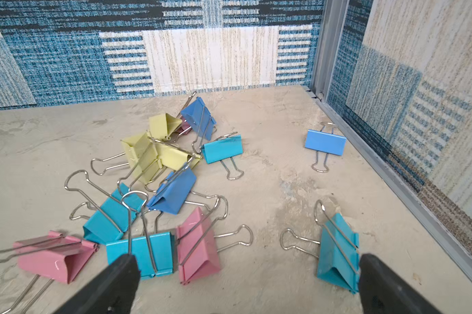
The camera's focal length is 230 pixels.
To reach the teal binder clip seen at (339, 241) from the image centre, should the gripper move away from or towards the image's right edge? towards
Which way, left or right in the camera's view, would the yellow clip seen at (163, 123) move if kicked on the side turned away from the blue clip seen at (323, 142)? right
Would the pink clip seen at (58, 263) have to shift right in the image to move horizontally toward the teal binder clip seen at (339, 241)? yes
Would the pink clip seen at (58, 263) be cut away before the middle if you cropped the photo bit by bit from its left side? yes
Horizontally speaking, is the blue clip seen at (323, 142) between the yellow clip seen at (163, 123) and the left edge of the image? no
